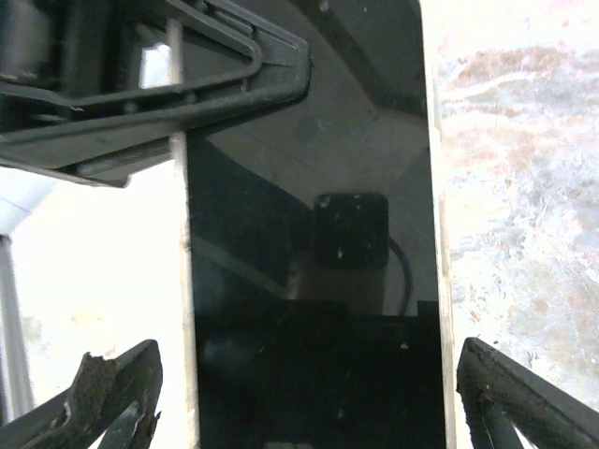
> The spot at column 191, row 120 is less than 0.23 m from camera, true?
Yes
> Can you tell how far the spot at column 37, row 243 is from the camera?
From the lens, the spot at column 37, row 243 is about 506 mm away.
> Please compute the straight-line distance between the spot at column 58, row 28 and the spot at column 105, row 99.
The straight-line distance between the spot at column 58, row 28 and the spot at column 105, row 99 is 24 mm.
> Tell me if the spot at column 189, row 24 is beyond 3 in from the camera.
Yes
